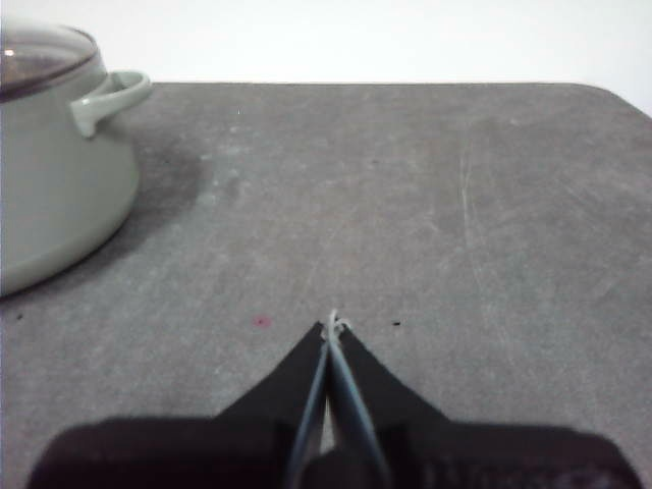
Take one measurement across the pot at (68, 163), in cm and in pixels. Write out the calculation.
True size ≈ 17.9 cm
Opposite edges: (75, 30), (75, 261)
Size in pixels = 261 - 30 = 231 px
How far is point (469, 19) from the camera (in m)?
0.660
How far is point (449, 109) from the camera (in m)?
0.623
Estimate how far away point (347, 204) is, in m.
0.421
